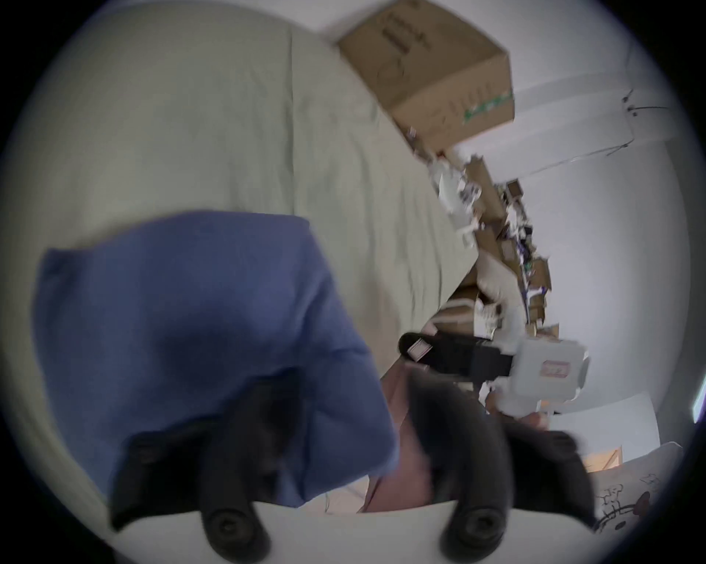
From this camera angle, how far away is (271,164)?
17.9cm

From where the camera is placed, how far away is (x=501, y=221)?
53.75 inches

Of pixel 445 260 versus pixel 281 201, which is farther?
pixel 445 260

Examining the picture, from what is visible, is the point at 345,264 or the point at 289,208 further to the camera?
the point at 345,264

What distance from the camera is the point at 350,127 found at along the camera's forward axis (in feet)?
1.03

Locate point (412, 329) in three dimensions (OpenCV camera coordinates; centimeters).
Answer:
(8.7, 6.9, 29.8)

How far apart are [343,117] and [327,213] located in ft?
0.81

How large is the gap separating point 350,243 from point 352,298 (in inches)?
2.50

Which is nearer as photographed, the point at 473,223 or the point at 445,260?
the point at 445,260

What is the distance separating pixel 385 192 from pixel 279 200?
217 millimetres

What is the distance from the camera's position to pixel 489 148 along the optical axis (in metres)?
1.88

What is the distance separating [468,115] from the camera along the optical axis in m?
0.58

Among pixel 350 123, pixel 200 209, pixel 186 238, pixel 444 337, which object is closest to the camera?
pixel 186 238

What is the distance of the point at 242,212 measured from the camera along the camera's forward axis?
137 millimetres

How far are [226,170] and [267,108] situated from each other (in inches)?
5.06

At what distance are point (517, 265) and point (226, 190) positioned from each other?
1713 millimetres

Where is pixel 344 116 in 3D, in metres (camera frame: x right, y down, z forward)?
(-0.017, -0.315, 0.312)

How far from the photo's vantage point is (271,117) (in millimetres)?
189

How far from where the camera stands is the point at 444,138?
75.6cm

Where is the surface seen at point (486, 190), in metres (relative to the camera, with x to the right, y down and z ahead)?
(1.001, -0.695, 1.270)

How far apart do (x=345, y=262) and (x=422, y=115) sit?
28.78 inches

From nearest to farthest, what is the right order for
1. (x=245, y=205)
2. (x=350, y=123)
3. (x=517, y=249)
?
(x=245, y=205) → (x=350, y=123) → (x=517, y=249)

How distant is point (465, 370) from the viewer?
0.17 meters
